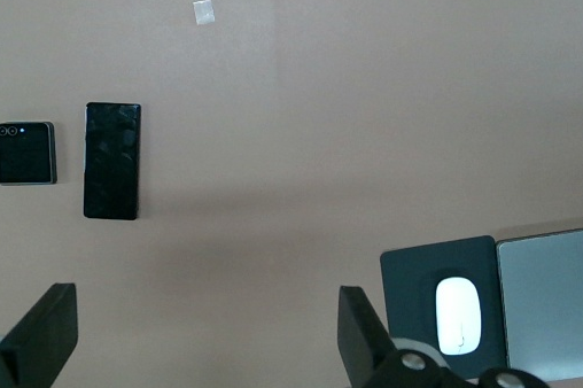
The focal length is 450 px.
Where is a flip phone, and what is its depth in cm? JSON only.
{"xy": [26, 153], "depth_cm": 58.7}
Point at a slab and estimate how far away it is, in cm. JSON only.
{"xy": [113, 160], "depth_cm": 59.7}
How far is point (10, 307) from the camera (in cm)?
61.9
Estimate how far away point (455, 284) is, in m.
0.615
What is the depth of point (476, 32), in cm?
59.5
